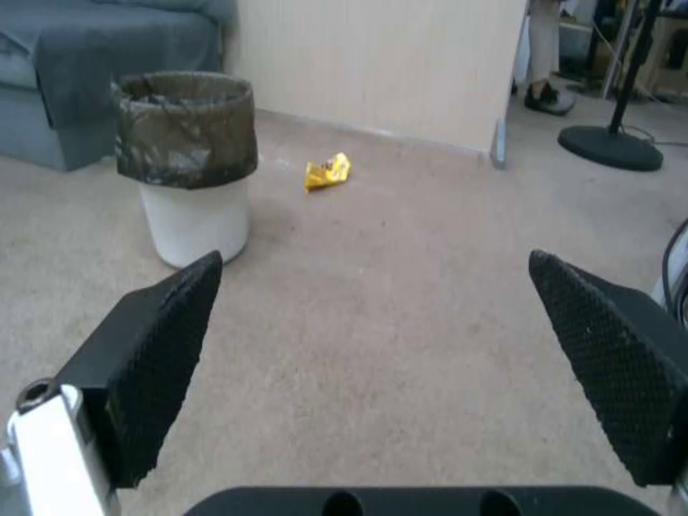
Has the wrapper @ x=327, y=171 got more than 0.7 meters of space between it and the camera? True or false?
true
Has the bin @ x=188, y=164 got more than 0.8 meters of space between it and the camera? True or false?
false
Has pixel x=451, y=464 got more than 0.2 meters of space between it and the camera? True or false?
true
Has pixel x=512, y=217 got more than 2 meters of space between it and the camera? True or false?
false
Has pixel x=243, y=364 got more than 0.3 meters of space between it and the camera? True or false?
true
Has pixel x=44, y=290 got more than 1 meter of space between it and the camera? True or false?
false
